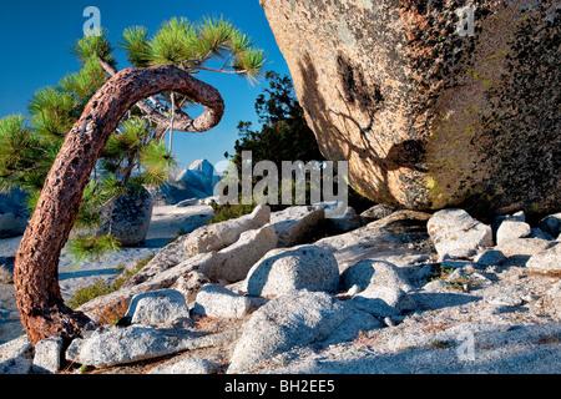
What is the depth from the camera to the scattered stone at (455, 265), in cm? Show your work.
Opposite edges: (440, 263), (473, 264)
Real span across the view ≈ 39.1 cm
Span in the image = √((473 - 440)² + (264 - 263)²) = 33 px
Focal length ≈ 420 px
Distance from the camera = focal length × real span / span in the image = 420 × 39.1 / 33 = 497.6 cm
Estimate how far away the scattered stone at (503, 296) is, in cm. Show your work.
Opposite edges: (482, 296), (522, 297)
Real span across the view ≈ 35.1 cm
Span in the image = √((522 - 482)² + (297 - 296)²) = 40 px
Distance from the camera = focal length × real span / span in the image = 420 × 35.1 / 40 = 368.6 cm
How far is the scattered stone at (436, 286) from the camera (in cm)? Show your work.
Opposite edges: (421, 287), (446, 286)
Real span across the view ≈ 25.0 cm
Span in the image = √((446 - 421)² + (287 - 286)²) = 25 px
Distance from the camera = focal length × real span / span in the image = 420 × 25.0 / 25 = 420.0 cm
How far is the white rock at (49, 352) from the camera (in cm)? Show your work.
Opposite edges: (53, 335), (53, 373)
Real span across the view ≈ 33.9 cm
Span in the image = 373 - 335 = 38 px
Distance from the camera = focal length × real span / span in the image = 420 × 33.9 / 38 = 374.7 cm
